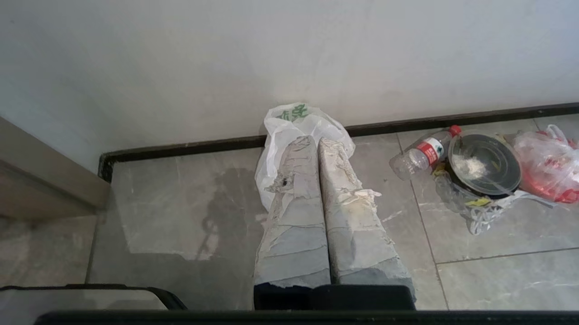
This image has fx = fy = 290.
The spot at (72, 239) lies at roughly 72 centimetres from the camera.
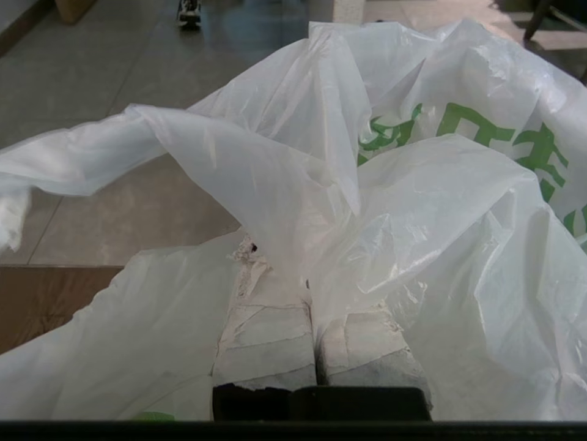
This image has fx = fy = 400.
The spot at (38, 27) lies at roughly 182 centimetres from the camera.
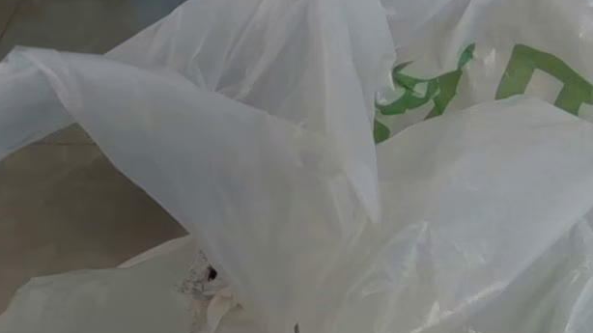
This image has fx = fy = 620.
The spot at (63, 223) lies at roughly 100 centimetres from the camera.
